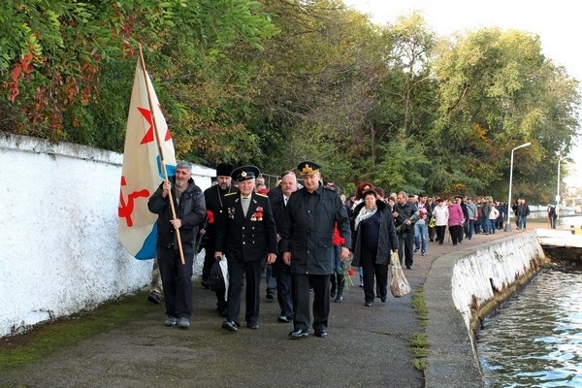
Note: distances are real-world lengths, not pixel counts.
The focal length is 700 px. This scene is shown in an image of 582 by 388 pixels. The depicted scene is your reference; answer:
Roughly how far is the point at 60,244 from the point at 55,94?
1.74 meters

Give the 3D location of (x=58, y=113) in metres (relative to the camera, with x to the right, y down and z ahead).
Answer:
(-2.65, -0.92, 8.02)

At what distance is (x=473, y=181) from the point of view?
154ft

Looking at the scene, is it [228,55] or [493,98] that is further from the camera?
[493,98]

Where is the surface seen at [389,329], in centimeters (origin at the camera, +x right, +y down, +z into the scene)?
(122, 167, 868)

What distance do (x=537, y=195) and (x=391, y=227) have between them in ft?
190

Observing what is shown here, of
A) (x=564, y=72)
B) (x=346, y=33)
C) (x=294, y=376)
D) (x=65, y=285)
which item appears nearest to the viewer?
(x=294, y=376)

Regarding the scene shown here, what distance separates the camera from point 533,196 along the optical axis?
2557 inches

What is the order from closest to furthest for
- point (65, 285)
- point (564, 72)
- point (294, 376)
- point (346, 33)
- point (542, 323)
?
1. point (294, 376)
2. point (65, 285)
3. point (542, 323)
4. point (346, 33)
5. point (564, 72)

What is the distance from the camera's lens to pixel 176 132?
12.6 metres

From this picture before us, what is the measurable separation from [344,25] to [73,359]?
17.5m

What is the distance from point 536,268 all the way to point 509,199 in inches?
604

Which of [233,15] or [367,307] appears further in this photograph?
[367,307]

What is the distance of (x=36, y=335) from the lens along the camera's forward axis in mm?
7102

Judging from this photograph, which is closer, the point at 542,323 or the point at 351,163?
the point at 542,323

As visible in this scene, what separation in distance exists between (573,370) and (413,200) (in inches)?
276

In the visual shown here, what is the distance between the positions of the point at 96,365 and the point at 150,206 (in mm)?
2259

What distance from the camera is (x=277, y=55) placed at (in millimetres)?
20141

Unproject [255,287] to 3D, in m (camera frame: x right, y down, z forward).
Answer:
(-0.42, 1.10, 8.26)

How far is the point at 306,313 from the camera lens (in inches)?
307

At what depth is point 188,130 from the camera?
13.4 meters

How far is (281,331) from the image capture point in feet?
26.9

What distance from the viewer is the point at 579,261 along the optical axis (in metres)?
36.1
